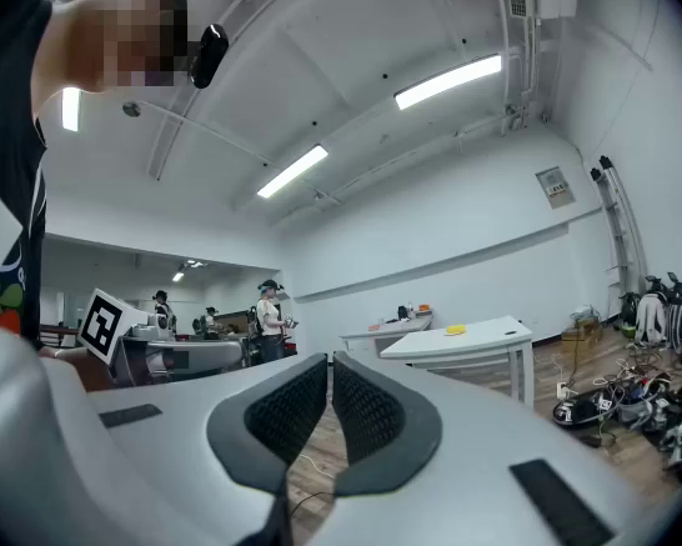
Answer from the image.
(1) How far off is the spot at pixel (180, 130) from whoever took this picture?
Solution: 152.9 centimetres from the camera.
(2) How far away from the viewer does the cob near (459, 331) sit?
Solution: I'd say 111.9 centimetres.
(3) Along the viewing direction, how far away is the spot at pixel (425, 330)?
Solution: Approximately 270.1 centimetres.
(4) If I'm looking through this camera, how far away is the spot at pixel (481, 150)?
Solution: I'd say 218.0 centimetres.
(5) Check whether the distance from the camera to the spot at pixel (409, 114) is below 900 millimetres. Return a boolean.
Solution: False
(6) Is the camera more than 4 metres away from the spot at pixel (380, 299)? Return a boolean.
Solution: False
